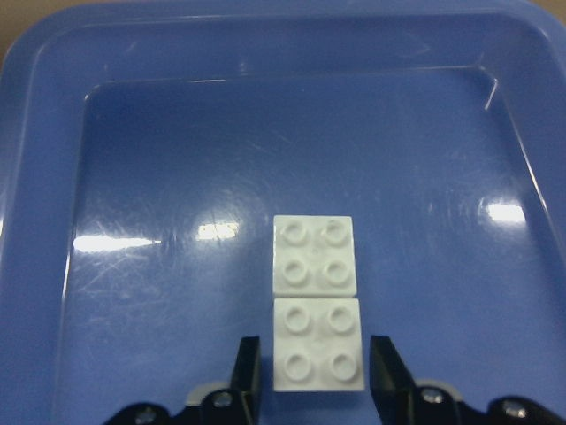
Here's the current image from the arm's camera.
Question: In this picture, how far from the camera is the block @ (317, 331)? Answer in a sentence.
Answer: From the look of it, the block @ (317, 331) is 15.0 cm from the camera.

